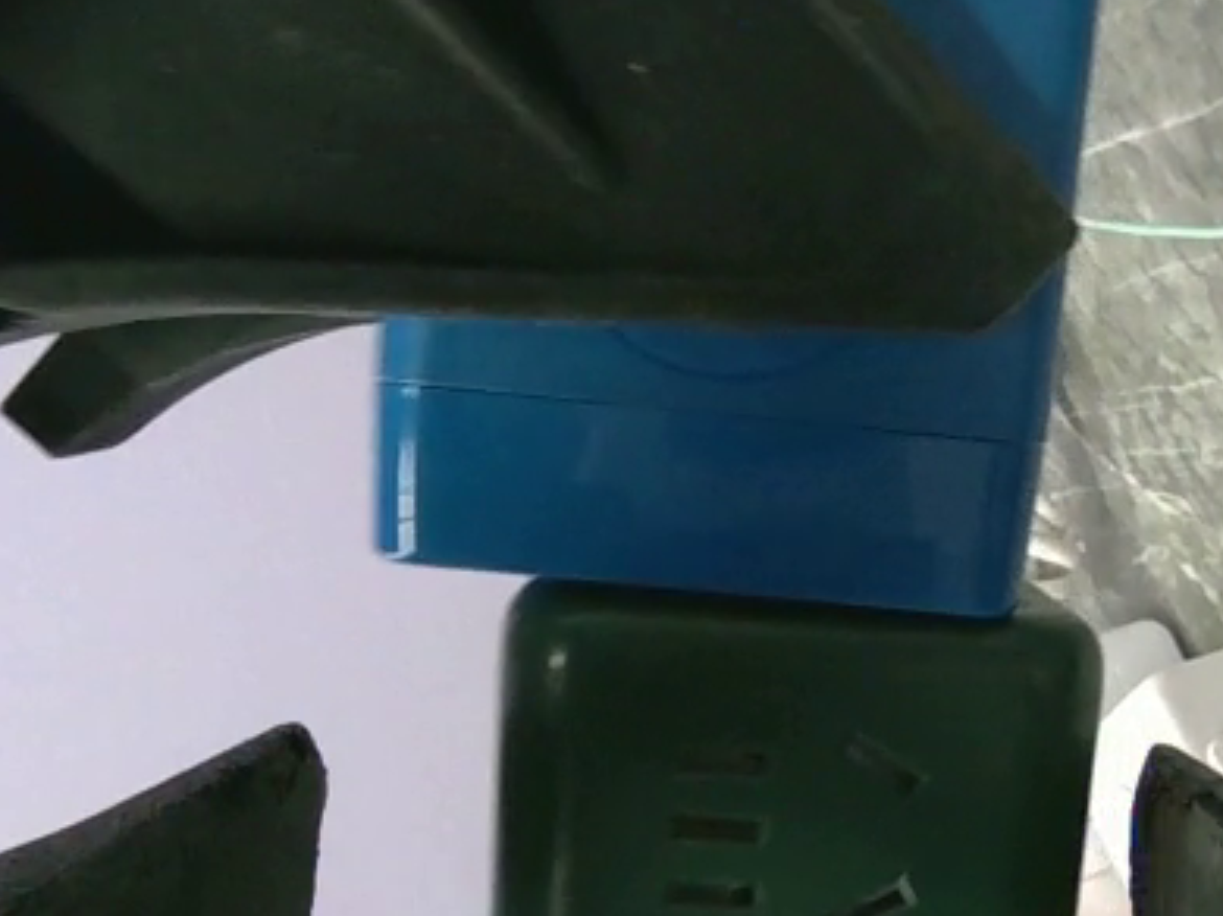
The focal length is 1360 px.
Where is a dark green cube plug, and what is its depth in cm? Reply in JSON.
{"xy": [791, 770], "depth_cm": 12.3}
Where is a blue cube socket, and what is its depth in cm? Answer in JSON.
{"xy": [791, 462], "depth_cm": 11.9}
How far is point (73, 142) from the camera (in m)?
0.10
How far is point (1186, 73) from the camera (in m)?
0.37
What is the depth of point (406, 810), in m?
0.71
